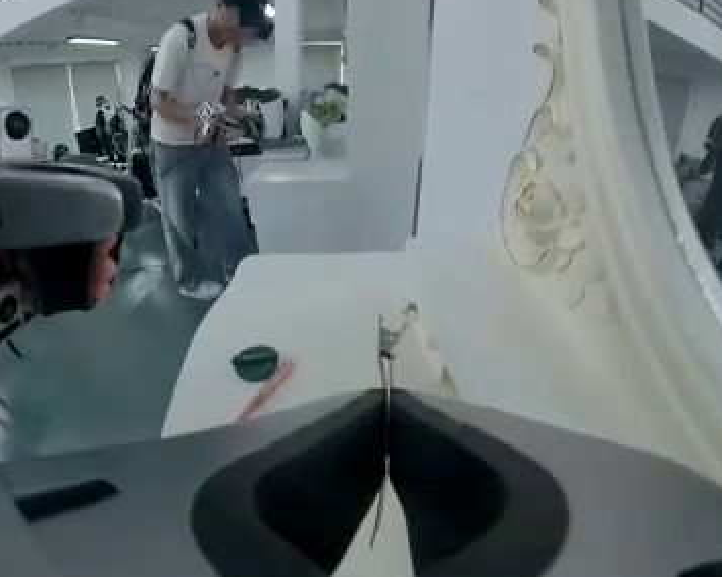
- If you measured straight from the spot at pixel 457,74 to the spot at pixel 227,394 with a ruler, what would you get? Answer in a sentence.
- The straight-line distance between the spot at pixel 457,74 and the spot at pixel 227,394 is 673 mm.
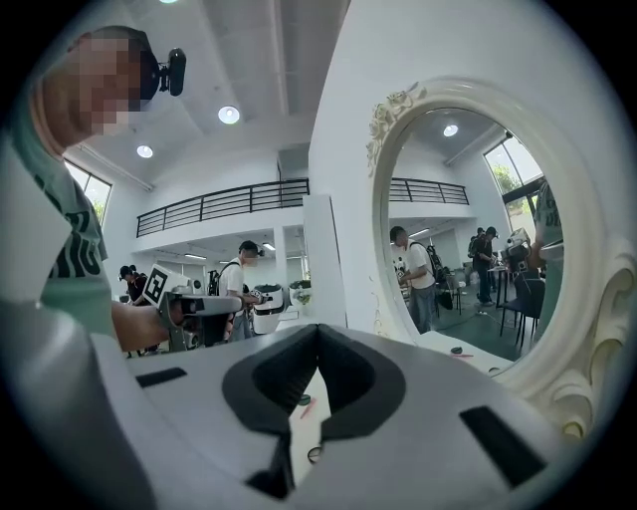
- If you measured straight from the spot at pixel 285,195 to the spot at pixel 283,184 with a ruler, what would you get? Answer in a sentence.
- The straight-line distance between the spot at pixel 285,195 and the spot at pixel 283,184 is 338 mm.
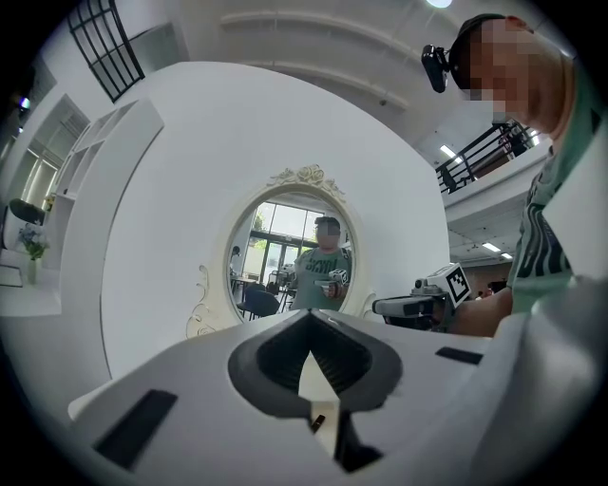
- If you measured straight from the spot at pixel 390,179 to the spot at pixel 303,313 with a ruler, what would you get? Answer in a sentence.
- The straight-line distance between the spot at pixel 390,179 and the spot at pixel 303,313 is 788 mm.
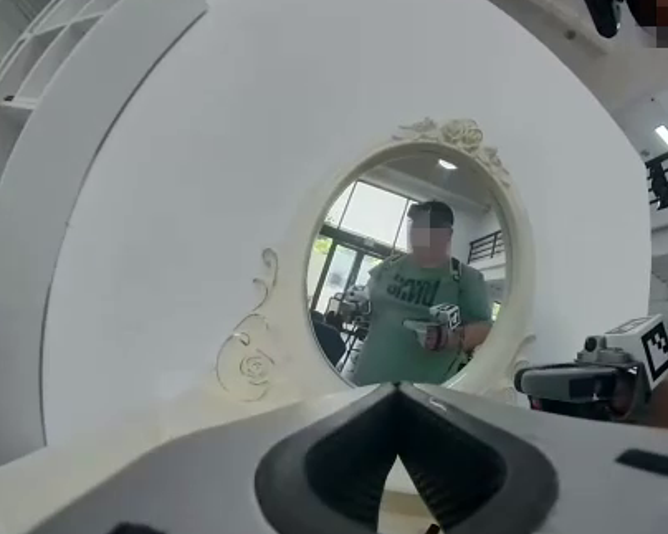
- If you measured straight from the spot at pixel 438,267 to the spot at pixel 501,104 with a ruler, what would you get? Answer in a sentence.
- The straight-line distance between the spot at pixel 438,267 and the spot at pixel 501,104 is 516 mm.
